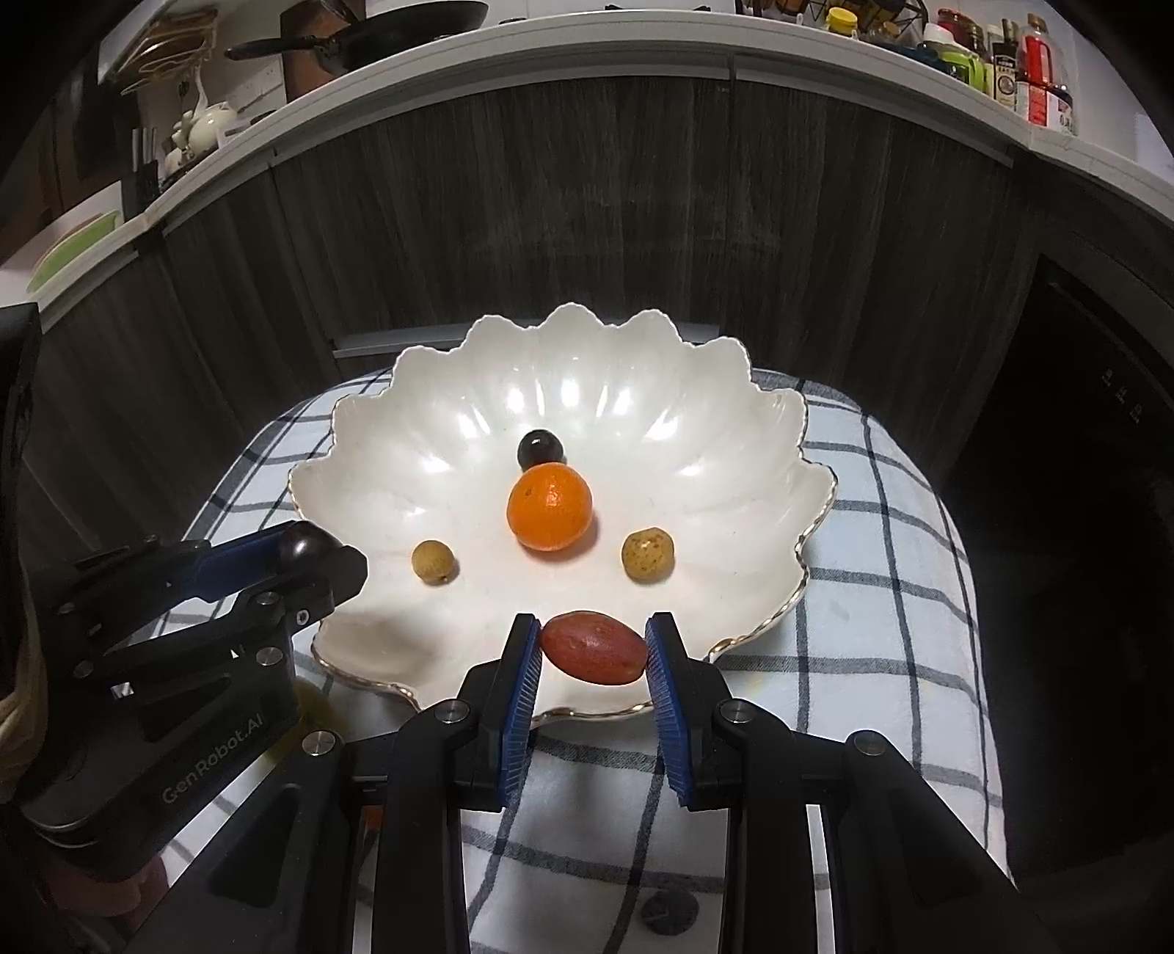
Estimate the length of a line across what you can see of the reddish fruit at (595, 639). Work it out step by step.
Actual size ≈ 1.8 cm
Edge pixels: (585, 682), (602, 613)
Size in the image = √((602 - 585)² + (682 - 613)²) = 71 px
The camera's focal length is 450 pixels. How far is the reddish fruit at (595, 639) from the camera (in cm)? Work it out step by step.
Depth = focal length · actual size / size in the image = 450 · 1.8 / 71 = 11.4 cm
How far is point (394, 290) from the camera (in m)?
0.53
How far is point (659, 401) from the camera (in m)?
0.30
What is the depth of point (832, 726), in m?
0.17
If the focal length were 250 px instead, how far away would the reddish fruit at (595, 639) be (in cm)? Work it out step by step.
Depth = focal length · actual size / size in the image = 250 · 1.8 / 71 = 6.3 cm
